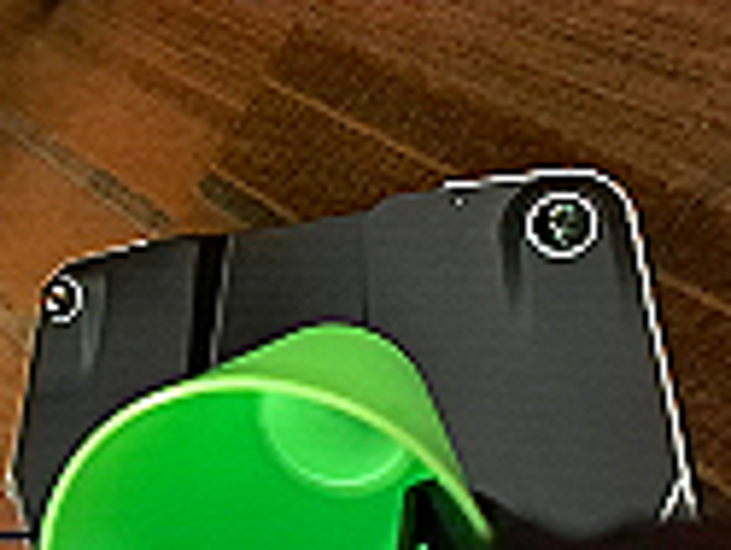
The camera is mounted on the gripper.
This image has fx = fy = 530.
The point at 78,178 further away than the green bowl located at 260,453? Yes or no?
Yes.
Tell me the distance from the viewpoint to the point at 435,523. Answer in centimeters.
11.2 cm.
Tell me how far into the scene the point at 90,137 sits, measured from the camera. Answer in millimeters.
1024 mm.
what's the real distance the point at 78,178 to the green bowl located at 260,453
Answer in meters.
1.026 m.
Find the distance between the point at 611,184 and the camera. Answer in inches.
17.5 in.
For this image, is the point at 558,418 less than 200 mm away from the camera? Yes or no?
No.
